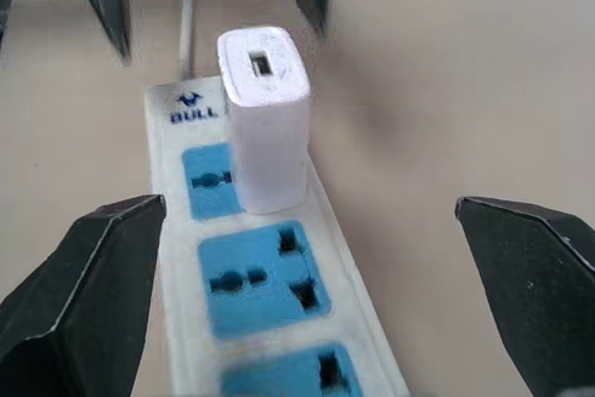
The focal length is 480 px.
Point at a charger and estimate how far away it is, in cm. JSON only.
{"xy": [265, 134], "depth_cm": 13.8}
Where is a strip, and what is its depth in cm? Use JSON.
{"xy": [255, 285], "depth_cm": 14.5}
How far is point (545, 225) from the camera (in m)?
0.07
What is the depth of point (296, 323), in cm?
13.7
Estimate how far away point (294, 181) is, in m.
0.15
